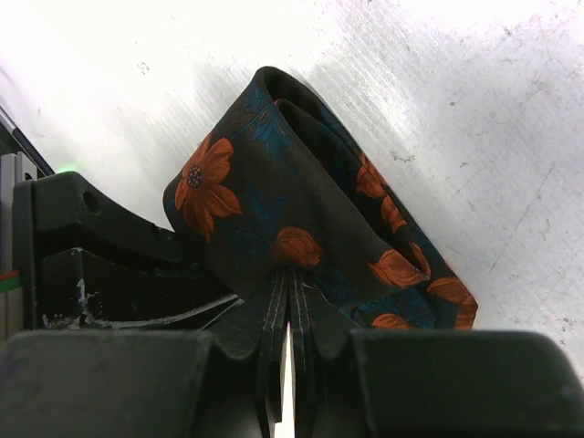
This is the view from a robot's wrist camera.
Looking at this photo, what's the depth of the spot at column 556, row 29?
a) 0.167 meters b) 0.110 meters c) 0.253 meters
b
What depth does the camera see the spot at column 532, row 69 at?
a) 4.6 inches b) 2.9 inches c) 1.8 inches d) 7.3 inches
a
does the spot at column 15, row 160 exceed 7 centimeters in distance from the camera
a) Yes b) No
a
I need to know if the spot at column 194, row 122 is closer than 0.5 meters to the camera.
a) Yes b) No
a
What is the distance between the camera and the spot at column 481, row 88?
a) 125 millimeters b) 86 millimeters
a
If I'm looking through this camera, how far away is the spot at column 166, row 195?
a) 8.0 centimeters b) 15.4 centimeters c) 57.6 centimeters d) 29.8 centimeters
b
